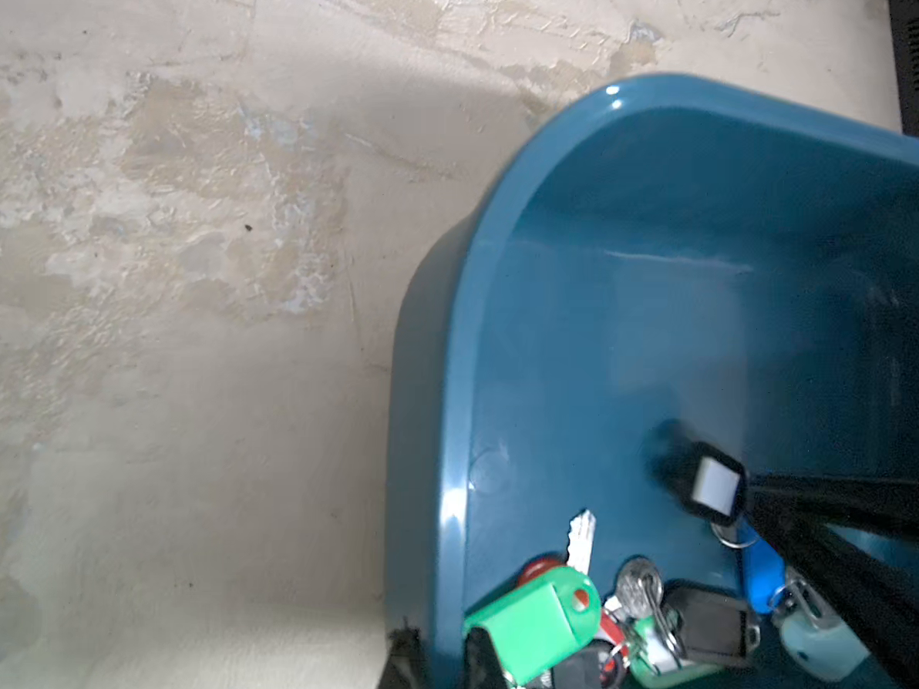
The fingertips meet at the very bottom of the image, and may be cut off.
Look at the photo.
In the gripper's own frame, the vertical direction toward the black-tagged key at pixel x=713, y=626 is down.
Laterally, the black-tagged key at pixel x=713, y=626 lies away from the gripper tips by 9.3 cm to the right.
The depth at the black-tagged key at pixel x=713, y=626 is 18.1 cm.
